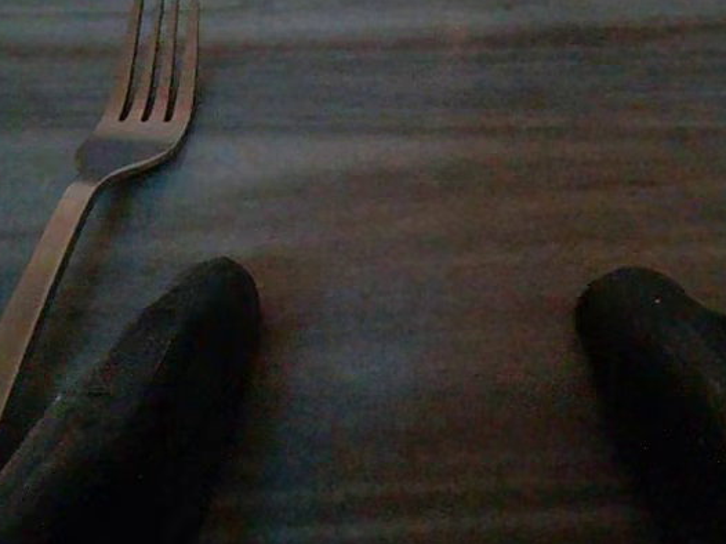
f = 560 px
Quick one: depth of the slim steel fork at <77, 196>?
11.2 cm.

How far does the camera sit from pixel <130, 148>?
12.2 cm.

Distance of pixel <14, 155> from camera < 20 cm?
Yes.

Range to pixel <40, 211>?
11.9 cm.

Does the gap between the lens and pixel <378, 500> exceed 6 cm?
Yes.

